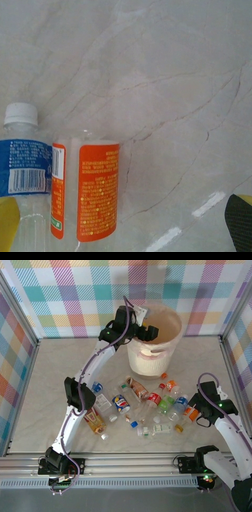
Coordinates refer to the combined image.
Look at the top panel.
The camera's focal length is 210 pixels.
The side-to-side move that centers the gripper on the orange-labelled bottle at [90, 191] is 0.02 metres left.
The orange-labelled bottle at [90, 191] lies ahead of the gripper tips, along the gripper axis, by 0.05 metres.
